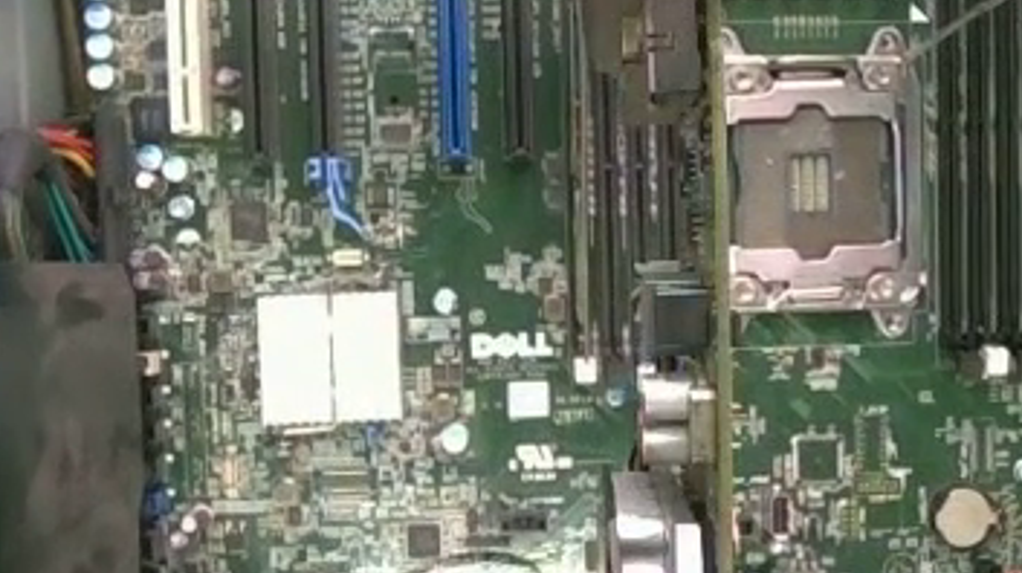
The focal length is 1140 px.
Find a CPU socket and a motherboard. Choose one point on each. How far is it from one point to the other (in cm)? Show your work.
CPU socket: at (826, 128), depth ~ 37.6 cm
Motherboard: at (343, 99), depth ~ 36.4 cm
Offset across the image ~ 15.7 cm
Depth offset = 37.6 - 36.4 = 1.2 cm
Straight-line distance = sqrt(offset across the image**2 + depth offset**2) = sqrt(15.7**2 + 1.2**2) = 15.7 cm
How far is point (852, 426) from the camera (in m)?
0.385
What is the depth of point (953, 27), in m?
0.343
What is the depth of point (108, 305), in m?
0.320
